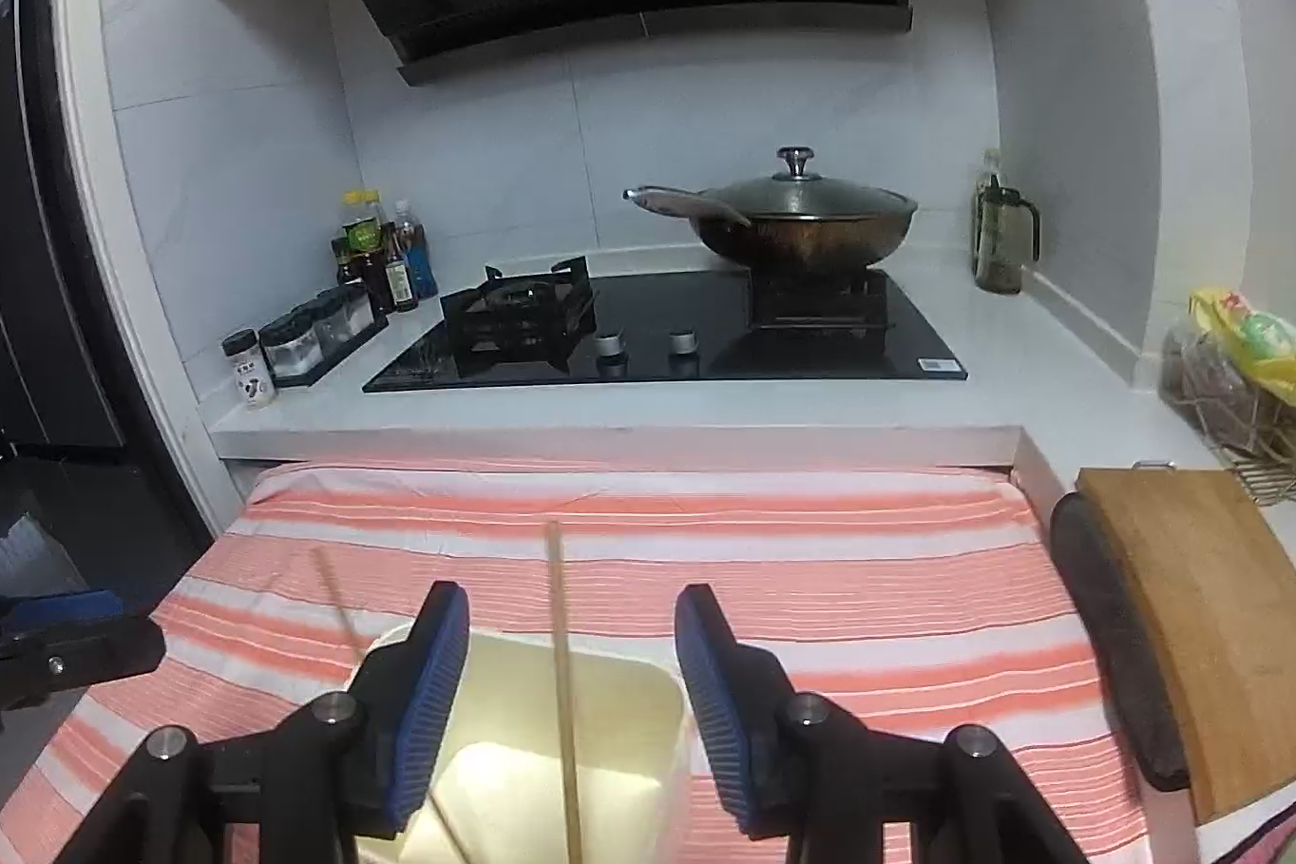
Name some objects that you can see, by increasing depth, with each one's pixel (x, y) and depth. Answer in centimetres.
- wok with lid: [796, 220], 58.2 cm
- white spice jar: [254, 381], 77.1 cm
- black gas stove: [563, 324], 81.3 cm
- sauce bottle: [404, 298], 108.4 cm

